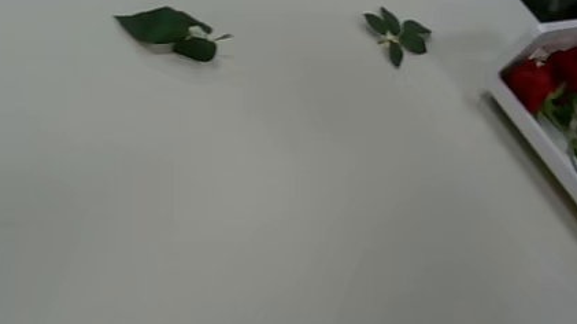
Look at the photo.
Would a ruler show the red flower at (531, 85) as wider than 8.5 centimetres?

No

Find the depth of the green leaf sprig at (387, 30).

77.1 centimetres

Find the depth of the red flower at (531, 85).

76.3 centimetres

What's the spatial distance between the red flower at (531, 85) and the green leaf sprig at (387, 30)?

21.9 centimetres

